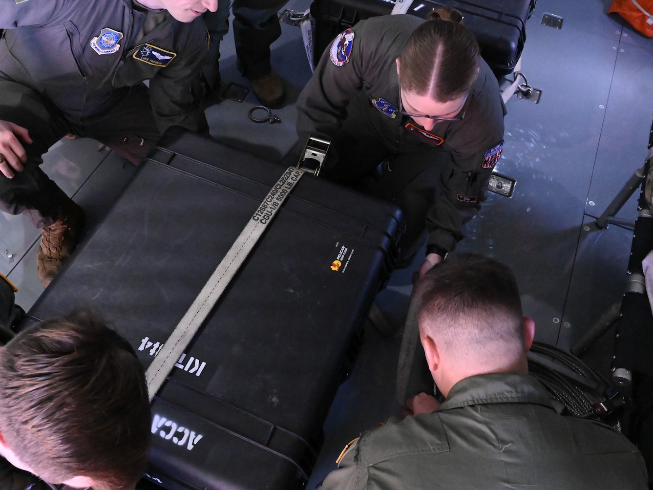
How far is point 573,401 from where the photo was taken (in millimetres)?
1575

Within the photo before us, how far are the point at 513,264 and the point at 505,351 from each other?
105 cm

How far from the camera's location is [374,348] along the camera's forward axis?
197cm

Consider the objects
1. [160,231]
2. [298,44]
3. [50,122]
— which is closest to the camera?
[160,231]

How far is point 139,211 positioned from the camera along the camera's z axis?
55.2 inches

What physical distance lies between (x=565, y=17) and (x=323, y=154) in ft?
7.13

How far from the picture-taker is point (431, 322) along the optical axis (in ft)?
4.29

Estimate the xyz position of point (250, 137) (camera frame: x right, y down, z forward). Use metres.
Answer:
(-0.34, -0.48, 2.44)

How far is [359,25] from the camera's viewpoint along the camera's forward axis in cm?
178

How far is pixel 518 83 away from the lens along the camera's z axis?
2.69 metres

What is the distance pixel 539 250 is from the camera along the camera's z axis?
2.27 meters

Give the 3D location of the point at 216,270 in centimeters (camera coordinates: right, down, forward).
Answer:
(-27, 6, 132)

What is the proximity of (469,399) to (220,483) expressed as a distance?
0.54m

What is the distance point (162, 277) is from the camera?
1.32m

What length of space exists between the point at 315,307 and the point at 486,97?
0.87 m

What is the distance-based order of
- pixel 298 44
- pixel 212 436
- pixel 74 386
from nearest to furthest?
pixel 74 386 → pixel 212 436 → pixel 298 44

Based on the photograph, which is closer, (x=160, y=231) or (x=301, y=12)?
(x=160, y=231)

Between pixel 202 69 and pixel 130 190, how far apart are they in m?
0.85

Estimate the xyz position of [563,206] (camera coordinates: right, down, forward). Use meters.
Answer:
(1.01, -0.16, 2.40)

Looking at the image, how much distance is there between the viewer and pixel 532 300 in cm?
214

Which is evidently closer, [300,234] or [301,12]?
[300,234]

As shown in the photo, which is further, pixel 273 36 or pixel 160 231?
pixel 273 36

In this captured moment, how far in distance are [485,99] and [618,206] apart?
0.91 m
